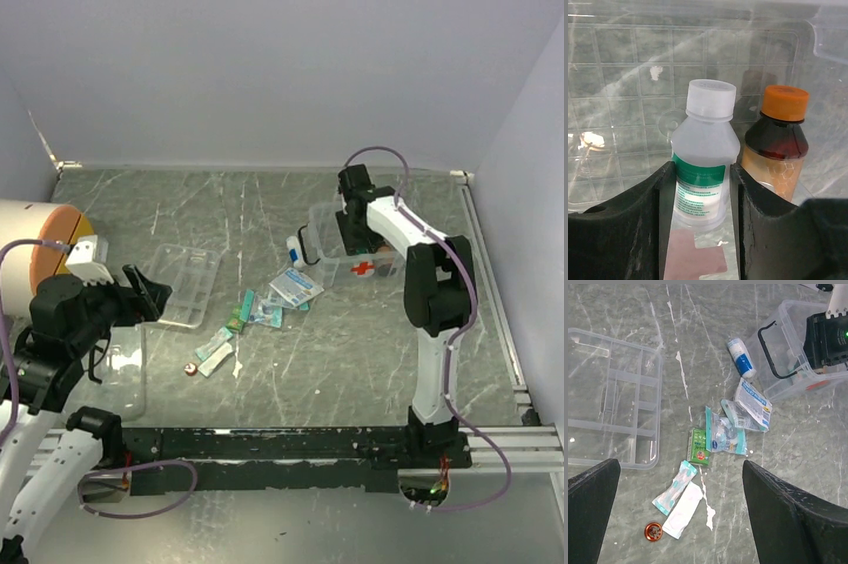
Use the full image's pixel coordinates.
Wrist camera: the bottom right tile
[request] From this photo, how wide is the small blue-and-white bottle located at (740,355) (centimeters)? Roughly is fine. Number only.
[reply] 3
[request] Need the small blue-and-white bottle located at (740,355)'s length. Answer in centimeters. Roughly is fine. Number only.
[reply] 9
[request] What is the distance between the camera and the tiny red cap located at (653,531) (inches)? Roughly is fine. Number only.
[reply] 14
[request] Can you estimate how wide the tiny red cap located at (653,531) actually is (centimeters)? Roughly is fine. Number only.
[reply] 3
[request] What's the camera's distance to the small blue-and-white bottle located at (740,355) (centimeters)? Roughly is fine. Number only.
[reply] 49
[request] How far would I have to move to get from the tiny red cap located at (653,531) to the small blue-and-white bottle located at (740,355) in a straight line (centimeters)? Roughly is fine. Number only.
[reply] 37
